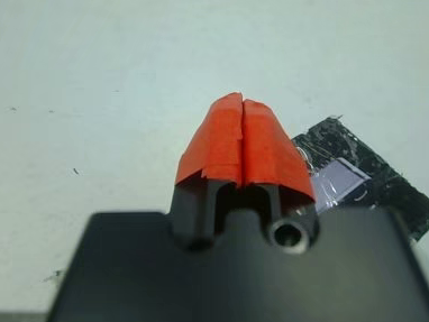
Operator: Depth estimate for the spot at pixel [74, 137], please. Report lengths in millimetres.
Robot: about 167 mm
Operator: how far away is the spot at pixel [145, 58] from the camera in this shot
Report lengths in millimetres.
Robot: about 214 mm
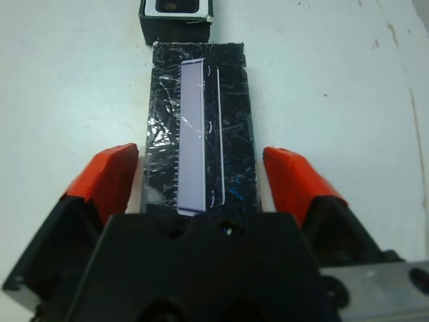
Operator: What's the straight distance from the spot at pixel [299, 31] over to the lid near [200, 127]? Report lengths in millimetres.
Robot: about 136 mm
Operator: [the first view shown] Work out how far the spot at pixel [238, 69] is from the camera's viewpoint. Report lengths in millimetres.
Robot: about 222 mm
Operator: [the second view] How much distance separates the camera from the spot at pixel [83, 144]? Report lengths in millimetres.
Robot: about 131 mm
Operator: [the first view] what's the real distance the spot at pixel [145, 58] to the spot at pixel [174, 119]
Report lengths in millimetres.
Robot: about 56 mm
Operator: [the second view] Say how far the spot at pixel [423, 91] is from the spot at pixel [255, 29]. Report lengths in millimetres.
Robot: about 143 mm
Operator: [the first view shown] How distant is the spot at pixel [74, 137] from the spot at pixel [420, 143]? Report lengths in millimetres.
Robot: about 197 mm
